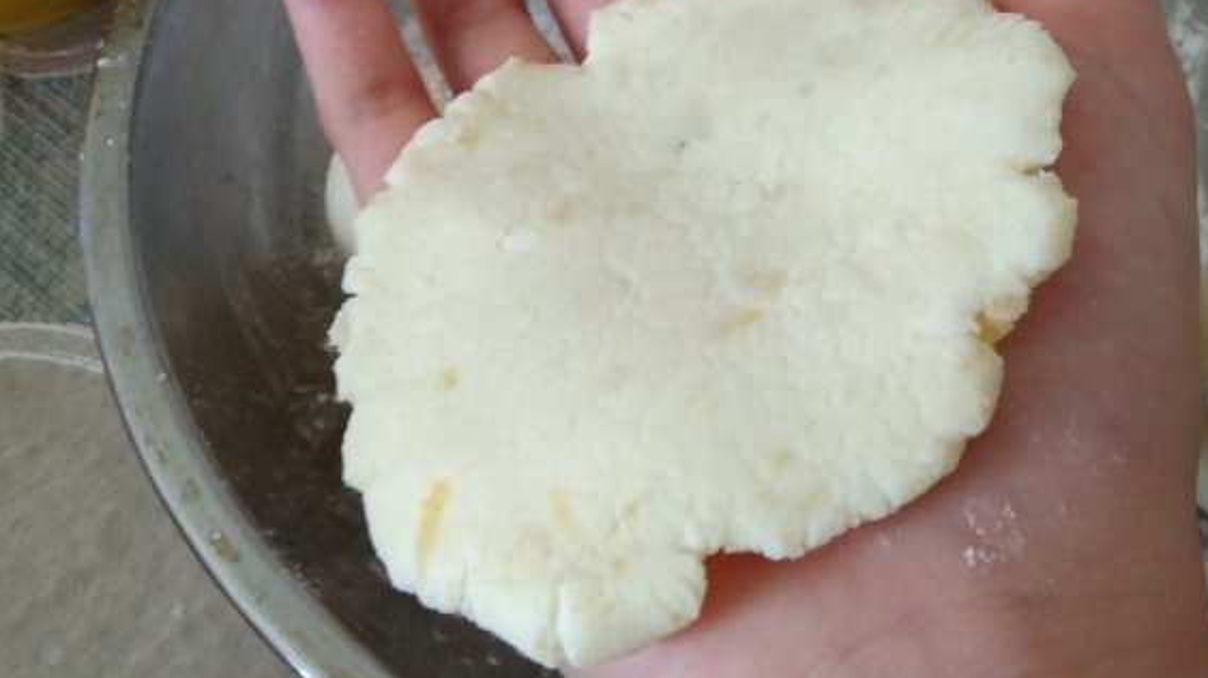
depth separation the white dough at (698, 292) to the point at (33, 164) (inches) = 4.1
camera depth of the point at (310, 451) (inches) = 13.2
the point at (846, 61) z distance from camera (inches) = 11.9
